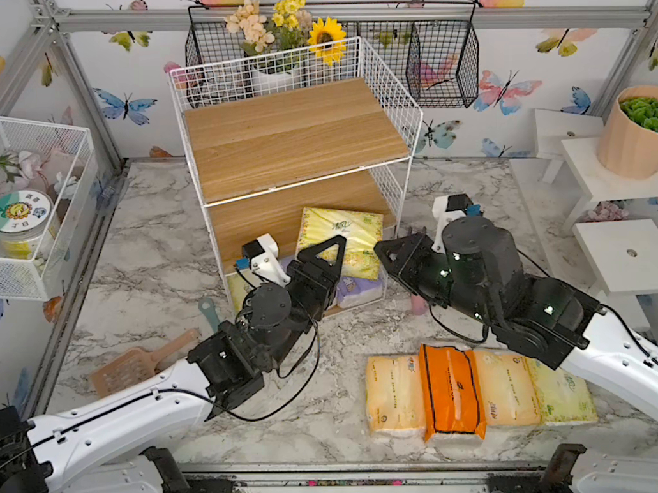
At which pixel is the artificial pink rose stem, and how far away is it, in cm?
(54, 170), 80.0 cm
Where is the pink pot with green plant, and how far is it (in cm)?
(645, 131), 79.1 cm
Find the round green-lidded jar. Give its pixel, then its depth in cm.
(19, 217), 66.1 cm
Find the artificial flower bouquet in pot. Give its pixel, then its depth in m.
(277, 37), 0.866 m
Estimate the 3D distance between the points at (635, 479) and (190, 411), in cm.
51.6
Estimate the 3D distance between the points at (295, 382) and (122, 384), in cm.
31.5
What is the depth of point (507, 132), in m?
1.167
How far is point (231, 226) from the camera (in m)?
0.799
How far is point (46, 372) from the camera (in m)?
0.940
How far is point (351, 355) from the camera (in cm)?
91.1
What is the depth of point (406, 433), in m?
0.791
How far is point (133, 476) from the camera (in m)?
0.603
